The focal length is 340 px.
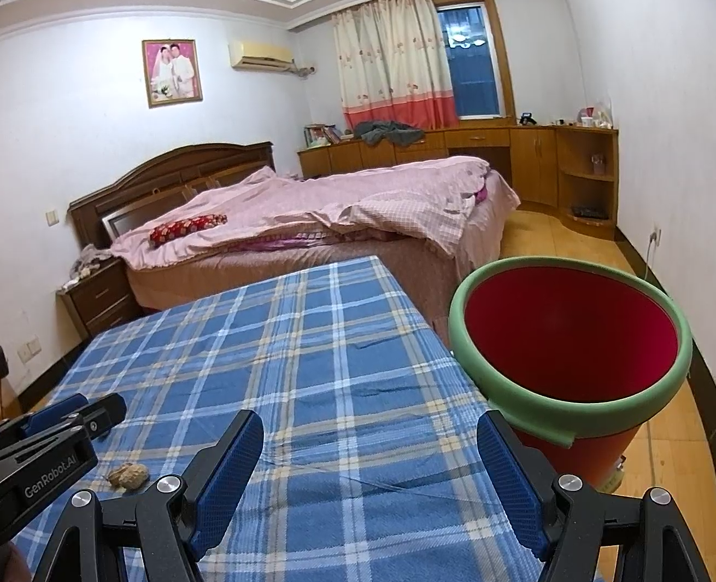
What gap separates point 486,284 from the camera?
353 mm

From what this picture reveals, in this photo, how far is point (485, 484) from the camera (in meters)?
0.161

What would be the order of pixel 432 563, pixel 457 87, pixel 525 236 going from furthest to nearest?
pixel 457 87
pixel 525 236
pixel 432 563

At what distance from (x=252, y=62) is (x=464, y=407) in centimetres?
362.5

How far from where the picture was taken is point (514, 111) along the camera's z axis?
2.754m

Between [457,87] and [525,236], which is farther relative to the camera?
[457,87]

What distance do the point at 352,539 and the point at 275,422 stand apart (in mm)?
121

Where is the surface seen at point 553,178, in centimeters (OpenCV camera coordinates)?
(159.6, -97.3, 235.9)

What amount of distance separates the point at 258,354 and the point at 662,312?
43.1cm

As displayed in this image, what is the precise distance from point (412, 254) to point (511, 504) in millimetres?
840

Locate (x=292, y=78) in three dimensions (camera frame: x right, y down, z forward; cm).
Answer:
(-78.6, -252.9, 338.9)

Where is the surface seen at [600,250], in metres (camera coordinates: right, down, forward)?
(1.542, -0.300, 1.758)

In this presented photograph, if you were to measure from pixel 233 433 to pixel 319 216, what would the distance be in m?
1.024

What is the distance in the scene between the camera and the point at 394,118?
10.705 feet

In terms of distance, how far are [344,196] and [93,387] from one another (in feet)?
4.340

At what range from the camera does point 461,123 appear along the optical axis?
121.21 inches

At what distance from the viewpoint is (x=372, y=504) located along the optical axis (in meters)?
0.166

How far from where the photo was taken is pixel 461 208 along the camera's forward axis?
1.052 metres

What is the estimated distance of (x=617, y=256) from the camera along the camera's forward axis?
5.406 feet

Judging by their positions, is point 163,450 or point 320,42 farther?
point 320,42

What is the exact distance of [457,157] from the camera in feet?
6.949

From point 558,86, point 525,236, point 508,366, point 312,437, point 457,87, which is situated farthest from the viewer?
point 457,87

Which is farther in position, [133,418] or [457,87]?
[457,87]
